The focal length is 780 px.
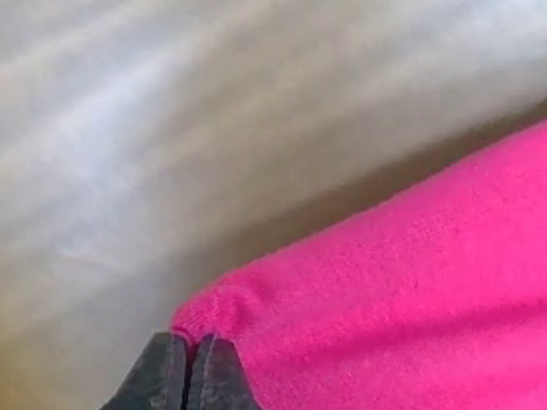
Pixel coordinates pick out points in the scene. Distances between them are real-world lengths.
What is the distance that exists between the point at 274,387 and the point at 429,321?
3.9 cm

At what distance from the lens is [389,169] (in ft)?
0.648

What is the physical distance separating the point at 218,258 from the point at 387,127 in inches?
2.11

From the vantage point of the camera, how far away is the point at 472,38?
19.3 cm

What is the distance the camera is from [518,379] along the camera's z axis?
0.608 feet

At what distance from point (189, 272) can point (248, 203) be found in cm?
2.4

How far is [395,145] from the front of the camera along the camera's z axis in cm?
19.7

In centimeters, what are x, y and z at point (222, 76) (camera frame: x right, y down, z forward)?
(-1.3, -3.1, 19.2)

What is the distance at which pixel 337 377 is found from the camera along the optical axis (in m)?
0.183

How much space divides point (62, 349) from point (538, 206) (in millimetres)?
125

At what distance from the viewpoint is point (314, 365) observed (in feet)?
0.598

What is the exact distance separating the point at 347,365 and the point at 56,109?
0.095 m

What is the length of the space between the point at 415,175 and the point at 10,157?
4.00 inches

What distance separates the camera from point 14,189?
19.4 centimetres

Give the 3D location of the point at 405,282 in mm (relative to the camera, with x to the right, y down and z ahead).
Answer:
(30, 18, 181)

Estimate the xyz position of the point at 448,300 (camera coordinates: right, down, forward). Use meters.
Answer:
(0.041, 0.022, 0.183)

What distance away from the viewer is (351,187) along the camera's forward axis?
0.650ft

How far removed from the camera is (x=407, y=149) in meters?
0.197
